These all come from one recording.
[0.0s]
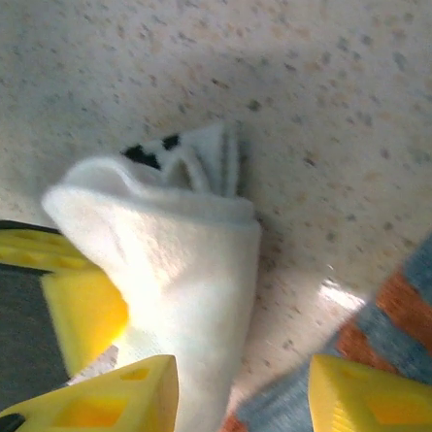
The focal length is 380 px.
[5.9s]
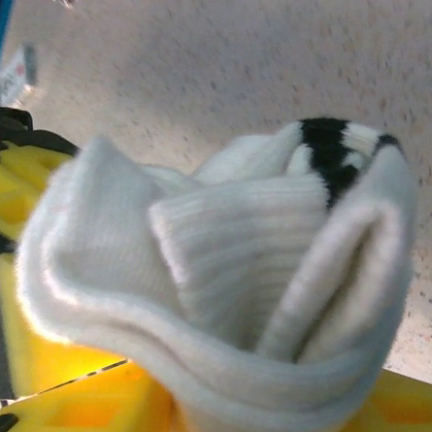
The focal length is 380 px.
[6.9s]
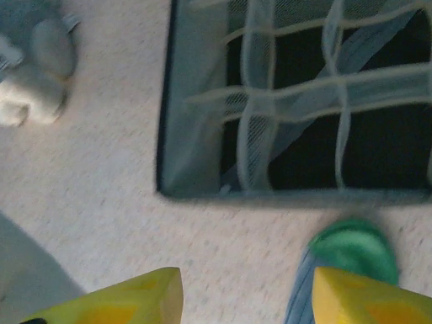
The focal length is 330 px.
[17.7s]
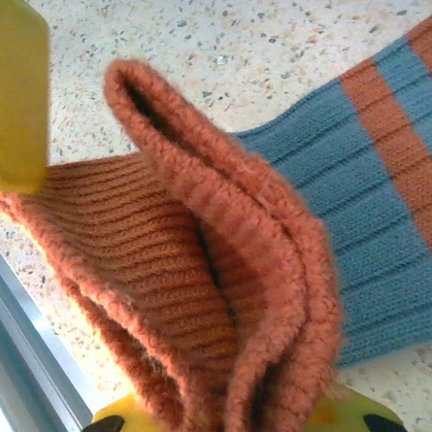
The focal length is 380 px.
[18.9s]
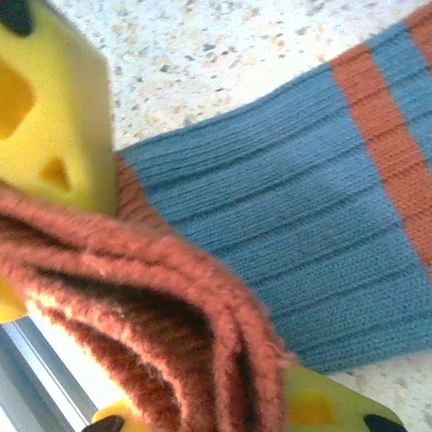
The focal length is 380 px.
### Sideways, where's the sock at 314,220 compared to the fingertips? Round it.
Right 2 cm

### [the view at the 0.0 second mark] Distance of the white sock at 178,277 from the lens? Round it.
About 11 cm

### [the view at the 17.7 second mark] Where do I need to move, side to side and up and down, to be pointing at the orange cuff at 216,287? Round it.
Left 1 cm and up 3 cm

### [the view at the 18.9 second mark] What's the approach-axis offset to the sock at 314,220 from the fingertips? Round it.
About 2 cm

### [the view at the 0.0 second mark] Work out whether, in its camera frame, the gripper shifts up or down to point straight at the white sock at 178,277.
Up

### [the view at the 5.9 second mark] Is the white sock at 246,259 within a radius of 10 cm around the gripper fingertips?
Yes

